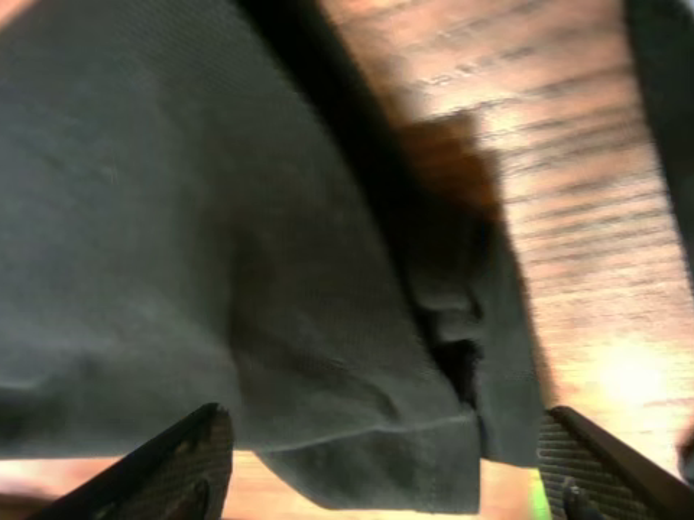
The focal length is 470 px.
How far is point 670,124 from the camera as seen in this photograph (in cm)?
6.6

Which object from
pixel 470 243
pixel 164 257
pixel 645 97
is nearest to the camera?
pixel 645 97

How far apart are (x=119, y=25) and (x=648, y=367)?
0.135 metres

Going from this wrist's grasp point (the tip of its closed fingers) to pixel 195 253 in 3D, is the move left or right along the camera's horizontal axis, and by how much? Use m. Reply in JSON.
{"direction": "left", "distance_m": 0.041}

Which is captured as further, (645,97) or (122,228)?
(122,228)

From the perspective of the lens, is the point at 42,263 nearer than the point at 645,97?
No

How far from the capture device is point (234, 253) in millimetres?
106

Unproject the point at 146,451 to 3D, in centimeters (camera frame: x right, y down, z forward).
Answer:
(-3.0, 2.9, 7.3)

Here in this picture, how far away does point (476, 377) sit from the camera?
0.390ft

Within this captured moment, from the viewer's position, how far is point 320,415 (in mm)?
140

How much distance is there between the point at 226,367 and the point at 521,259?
0.088 metres

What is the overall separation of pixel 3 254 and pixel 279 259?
7.7 centimetres

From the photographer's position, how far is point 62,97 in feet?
0.287

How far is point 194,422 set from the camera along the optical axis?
0.275 feet

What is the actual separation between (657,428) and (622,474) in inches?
3.78

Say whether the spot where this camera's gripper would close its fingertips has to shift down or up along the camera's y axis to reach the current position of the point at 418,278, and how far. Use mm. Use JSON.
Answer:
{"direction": "up", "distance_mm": 31}

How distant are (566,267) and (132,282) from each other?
0.338 feet

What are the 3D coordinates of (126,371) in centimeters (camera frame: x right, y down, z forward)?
(-7.1, 3.7, 15.9)

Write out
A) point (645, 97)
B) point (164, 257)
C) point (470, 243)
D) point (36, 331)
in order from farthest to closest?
point (36, 331), point (164, 257), point (470, 243), point (645, 97)

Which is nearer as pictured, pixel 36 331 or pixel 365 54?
pixel 365 54

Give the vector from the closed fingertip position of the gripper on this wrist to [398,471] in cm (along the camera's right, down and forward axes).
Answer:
(1.1, 4.1, 7.2)

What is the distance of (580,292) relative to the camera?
0.327ft

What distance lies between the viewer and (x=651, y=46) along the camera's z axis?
59mm

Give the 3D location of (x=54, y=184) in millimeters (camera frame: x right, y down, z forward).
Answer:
(-62, -16, 104)

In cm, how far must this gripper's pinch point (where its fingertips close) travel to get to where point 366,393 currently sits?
3.3

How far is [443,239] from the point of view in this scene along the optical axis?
0.091 meters

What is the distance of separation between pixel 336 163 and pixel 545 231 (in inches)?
1.69
